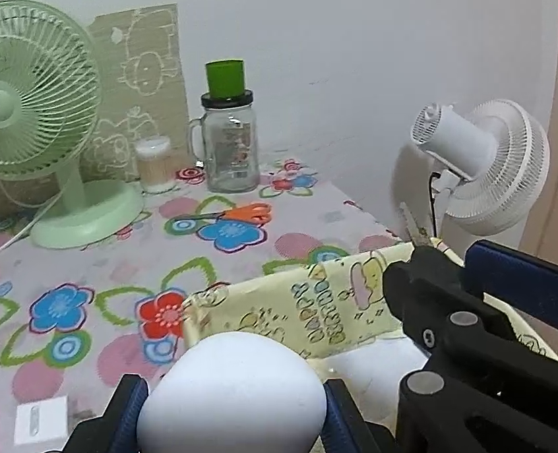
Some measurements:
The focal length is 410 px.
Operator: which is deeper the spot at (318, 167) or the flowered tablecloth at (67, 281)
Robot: spot at (318, 167)
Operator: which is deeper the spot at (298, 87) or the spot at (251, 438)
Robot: spot at (298, 87)
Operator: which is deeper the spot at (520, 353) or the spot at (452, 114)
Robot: spot at (452, 114)
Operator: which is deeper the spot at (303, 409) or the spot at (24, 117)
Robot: spot at (24, 117)
